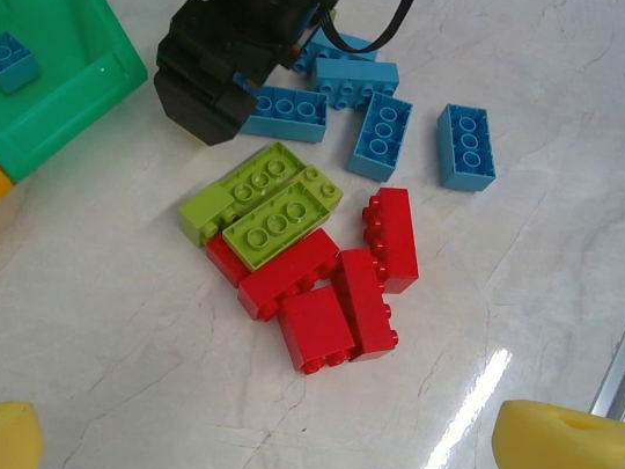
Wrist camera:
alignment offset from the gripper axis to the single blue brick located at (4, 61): left 0.185 metres, up 0.055 metres
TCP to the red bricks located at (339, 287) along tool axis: 0.173 metres
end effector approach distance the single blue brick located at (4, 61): 0.281 metres
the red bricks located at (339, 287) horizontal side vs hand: right
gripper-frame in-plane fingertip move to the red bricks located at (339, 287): right 0.046 metres, down 0.068 metres
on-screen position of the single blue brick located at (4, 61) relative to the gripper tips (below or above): above
